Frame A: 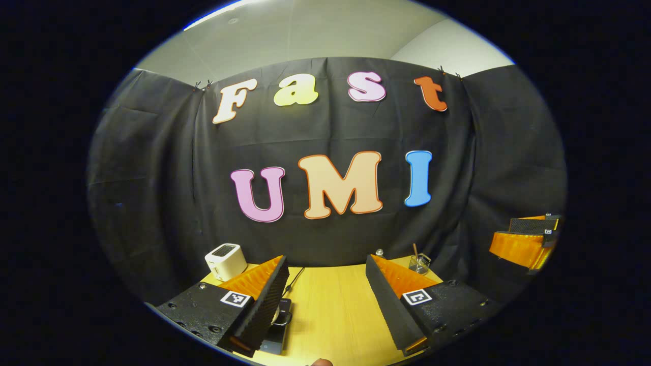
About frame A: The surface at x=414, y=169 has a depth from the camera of 63 centimetres.
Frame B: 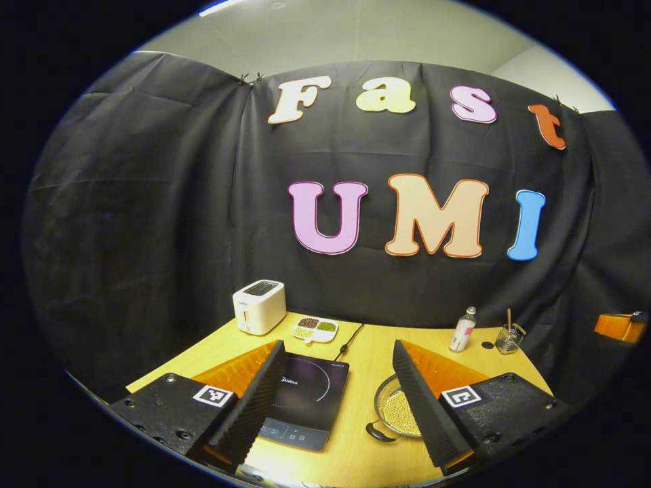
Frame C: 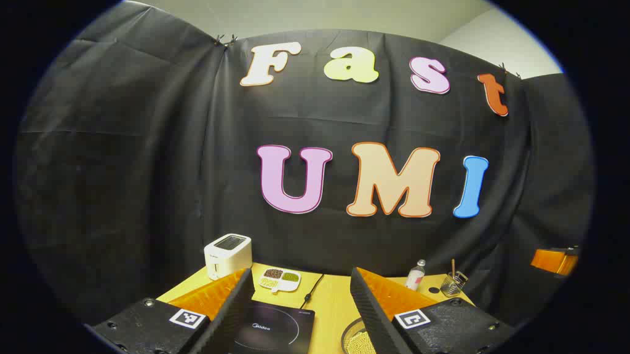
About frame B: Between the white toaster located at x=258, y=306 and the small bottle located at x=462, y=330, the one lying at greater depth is the white toaster.
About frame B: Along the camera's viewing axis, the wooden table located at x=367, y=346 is 63 centimetres out.
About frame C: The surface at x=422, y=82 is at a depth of 62 centimetres.
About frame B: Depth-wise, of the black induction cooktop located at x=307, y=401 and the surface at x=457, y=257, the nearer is the black induction cooktop located at x=307, y=401.
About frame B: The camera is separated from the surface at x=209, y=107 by 67 centimetres.
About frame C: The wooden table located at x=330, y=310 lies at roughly 50 centimetres from the camera.
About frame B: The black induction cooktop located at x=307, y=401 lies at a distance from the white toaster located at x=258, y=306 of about 38 centimetres.
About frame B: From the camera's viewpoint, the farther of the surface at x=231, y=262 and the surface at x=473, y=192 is the surface at x=231, y=262.
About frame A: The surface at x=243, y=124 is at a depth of 68 centimetres.
